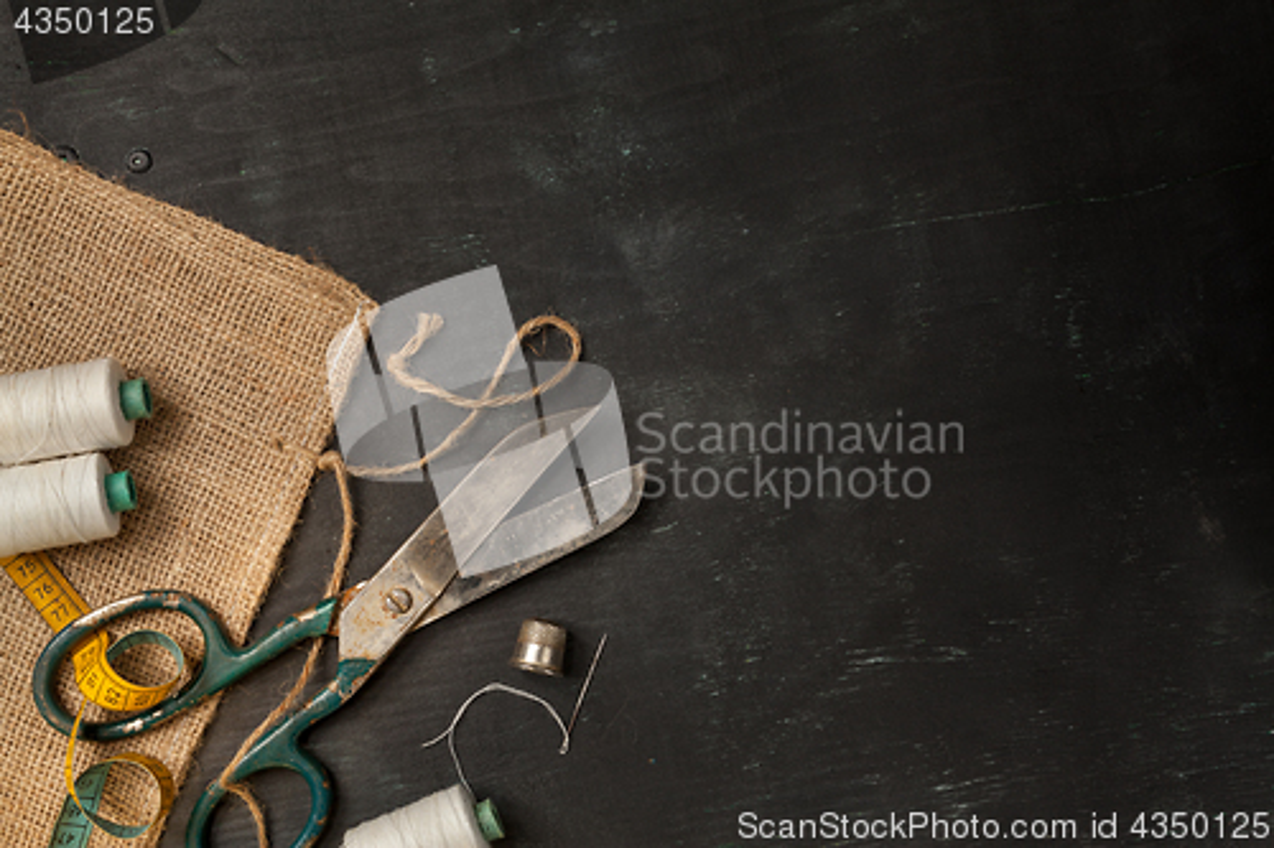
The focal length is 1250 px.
- Estimate the camera's range to the point at [1175, 36]. Use meters. Digits only.
= 0.492
- At what distance from the camera does the sewing accessory near [360, 609] appear? Use meters. Digits only.
= 0.452
- Estimate how far from the lens the spool of thread near [431, 823] is. Use meters. Digits only.
= 0.442
- How far is the spool of thread near [431, 823] located from the sewing accessory near [360, 609]? Use meters. Digits only.
= 0.080
- From this vantage point, how far off is the point at [645, 709]? Use meters. Digits only.
= 0.472
- depth from camera for the point at [735, 696]
Use meters. Digits only.
= 0.473
- what is distance of the point at [717, 143] to the camera
Use meters. Digits only.
= 0.486
